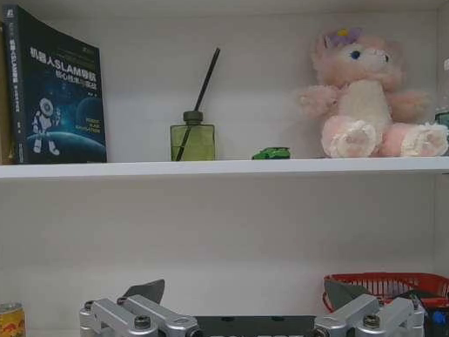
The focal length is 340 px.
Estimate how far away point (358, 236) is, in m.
0.732
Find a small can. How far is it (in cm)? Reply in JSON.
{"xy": [10, 331], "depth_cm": 61.0}
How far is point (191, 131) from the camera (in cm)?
68.5
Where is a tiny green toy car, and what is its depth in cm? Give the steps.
Position in the image: (271, 154)
Opposite edges: (256, 153), (290, 153)
Span in pixels = 290 - 256 = 34 px
Actual span ≈ 5.5 cm
Depth = focal length · actual span / span in pixels = 340 · 5.5 / 34 = 55.0 cm
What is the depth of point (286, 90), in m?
0.716
